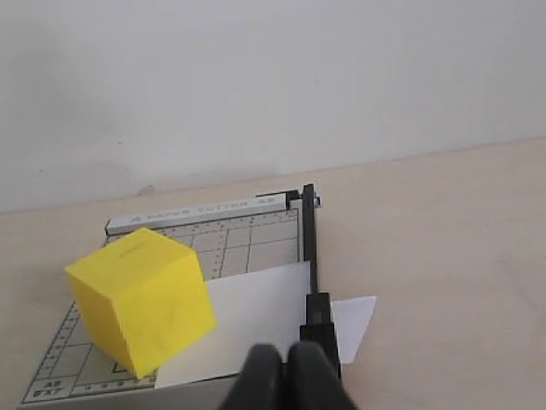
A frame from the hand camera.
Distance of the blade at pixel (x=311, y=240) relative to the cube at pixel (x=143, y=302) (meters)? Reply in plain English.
The distance of the cube at pixel (x=143, y=302) from the blade at pixel (x=311, y=240) is about 0.159 meters.
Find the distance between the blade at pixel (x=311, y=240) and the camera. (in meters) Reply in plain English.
Looking through the camera, the blade at pixel (x=311, y=240) is about 0.486 meters away.
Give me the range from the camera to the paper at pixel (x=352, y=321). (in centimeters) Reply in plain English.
Looking through the camera, the paper at pixel (x=352, y=321) is about 46.1 centimeters away.
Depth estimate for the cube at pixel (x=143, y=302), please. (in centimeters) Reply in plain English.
The distance from the camera to the cube at pixel (x=143, y=302) is 37.1 centimeters.
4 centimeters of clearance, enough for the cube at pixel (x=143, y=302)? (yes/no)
no
